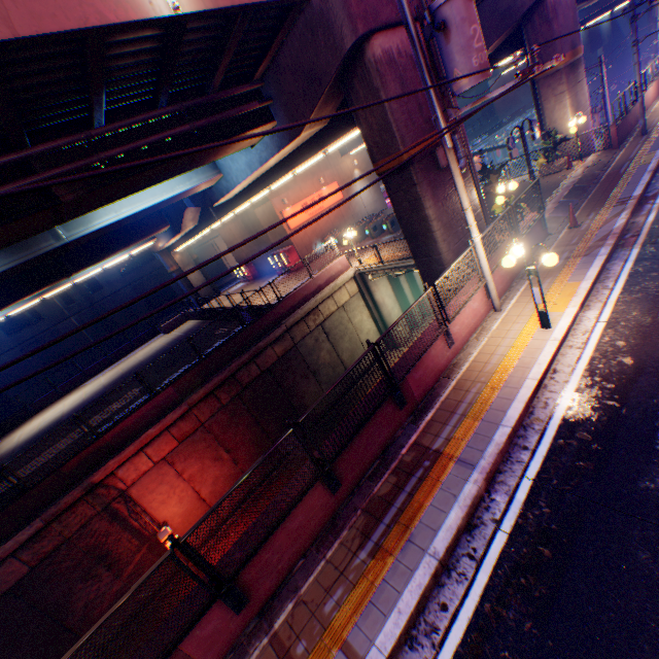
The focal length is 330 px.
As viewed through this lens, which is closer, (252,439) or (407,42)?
(407,42)

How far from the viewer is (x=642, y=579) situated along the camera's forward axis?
3.97 meters

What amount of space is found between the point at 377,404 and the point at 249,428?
38.0ft

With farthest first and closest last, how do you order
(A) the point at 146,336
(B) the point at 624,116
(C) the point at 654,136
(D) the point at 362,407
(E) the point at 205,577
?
(A) the point at 146,336
(B) the point at 624,116
(C) the point at 654,136
(D) the point at 362,407
(E) the point at 205,577

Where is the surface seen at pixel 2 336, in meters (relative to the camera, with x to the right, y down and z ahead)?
(-34.35, 0.70, 34.62)

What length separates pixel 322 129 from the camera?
12.2 meters

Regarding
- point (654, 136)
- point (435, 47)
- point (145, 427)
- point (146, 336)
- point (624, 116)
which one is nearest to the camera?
point (435, 47)

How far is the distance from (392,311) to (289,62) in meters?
14.6

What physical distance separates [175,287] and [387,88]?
4395 cm

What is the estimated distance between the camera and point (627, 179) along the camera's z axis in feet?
43.2

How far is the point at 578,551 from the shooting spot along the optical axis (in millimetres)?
4461

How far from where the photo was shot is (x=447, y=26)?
624 cm

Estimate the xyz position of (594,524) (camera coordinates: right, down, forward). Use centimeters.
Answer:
(372, 274, 462)

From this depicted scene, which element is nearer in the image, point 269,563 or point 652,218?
point 269,563

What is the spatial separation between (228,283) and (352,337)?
30226 millimetres

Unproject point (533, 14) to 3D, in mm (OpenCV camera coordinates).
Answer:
(9925, -15275, 16000)

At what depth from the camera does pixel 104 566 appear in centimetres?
1312

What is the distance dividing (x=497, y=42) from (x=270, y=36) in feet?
48.7

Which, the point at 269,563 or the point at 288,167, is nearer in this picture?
the point at 269,563

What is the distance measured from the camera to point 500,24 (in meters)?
16.6

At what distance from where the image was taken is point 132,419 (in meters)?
13.7

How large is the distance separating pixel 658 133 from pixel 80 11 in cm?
2307

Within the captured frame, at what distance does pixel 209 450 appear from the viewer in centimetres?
1547
